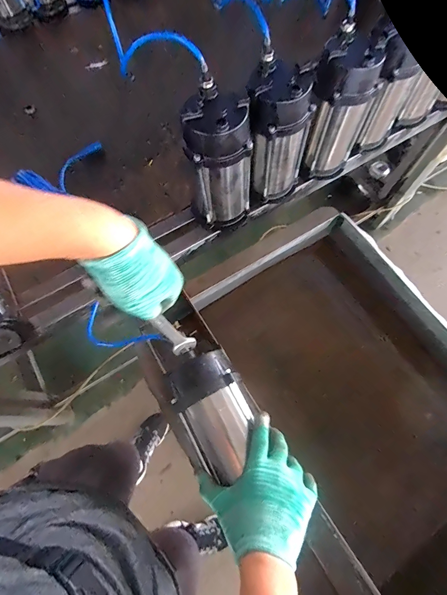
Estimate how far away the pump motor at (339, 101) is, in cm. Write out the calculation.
Edges: (358, 32), (326, 177)
Real size ≈ 32.5 cm
Apparent size = √((358 - 326)² + (177 - 32)²) = 148 px
Focal length ≈ 300 px
Depth = focal length × real size / apparent size = 300 × 32.5 / 148 = 65.9 cm
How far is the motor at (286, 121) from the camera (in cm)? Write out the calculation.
Edges: (275, 59), (281, 198)
Real size ≈ 29.1 cm
Apparent size = √((281 - 275)² + (198 - 59)²) = 139 px
Depth = focal length × real size / apparent size = 300 × 29.1 / 139 = 62.8 cm
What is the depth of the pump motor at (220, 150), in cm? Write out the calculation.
Edges: (208, 72), (220, 228)
Real size ≈ 32.0 cm
Apparent size = √((220 - 208)² + (228 - 72)²) = 156 px
Depth = focal length × real size / apparent size = 300 × 32.0 / 156 = 61.5 cm
